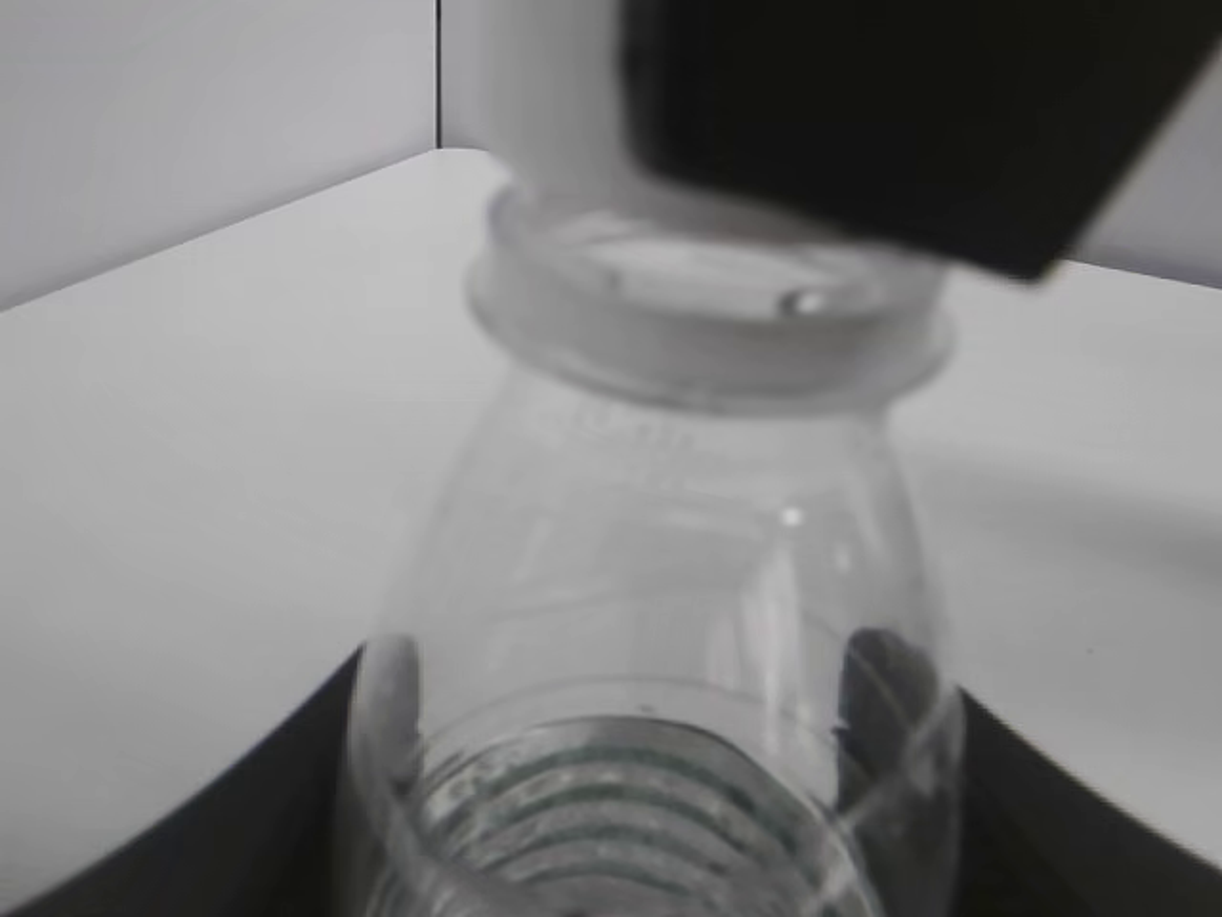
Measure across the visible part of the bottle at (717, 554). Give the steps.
Actual size ≈ 17.0 cm
Endpoints: (419, 554), (921, 554)
Size in pixels = 921 - 419 = 502 px
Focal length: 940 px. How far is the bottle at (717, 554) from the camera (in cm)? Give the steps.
Distance from the camera = focal length × actual size / size in pixels = 940 × 17.0 / 502 = 31.8 cm
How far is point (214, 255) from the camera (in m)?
0.475
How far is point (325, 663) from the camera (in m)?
0.255
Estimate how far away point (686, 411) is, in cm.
39.2
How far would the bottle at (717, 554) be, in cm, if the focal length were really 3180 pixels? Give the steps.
Distance from the camera = focal length × actual size / size in pixels = 3180 × 17.0 / 502 = 107.7 cm
